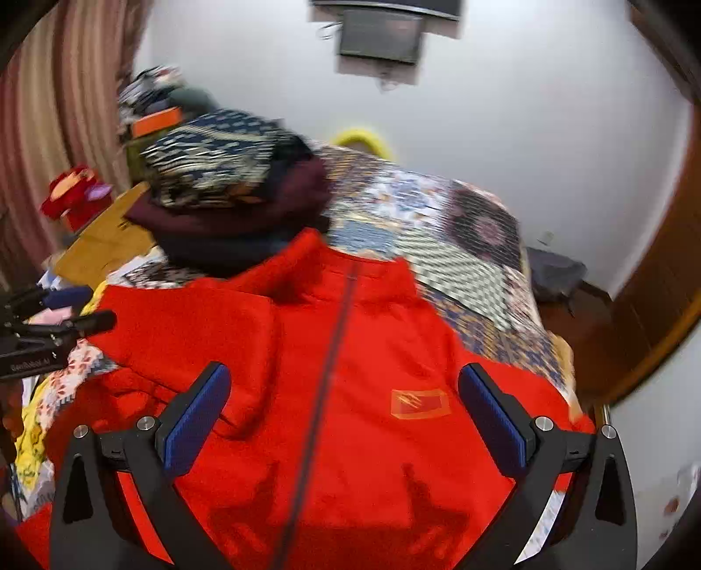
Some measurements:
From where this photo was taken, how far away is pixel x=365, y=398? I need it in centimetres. 29
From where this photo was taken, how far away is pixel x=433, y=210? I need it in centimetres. 63
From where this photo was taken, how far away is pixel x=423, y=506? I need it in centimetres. 16
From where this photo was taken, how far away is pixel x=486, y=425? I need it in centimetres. 8
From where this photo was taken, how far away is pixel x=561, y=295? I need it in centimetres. 116
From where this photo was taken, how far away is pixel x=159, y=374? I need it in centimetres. 23
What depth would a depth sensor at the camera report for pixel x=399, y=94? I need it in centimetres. 107
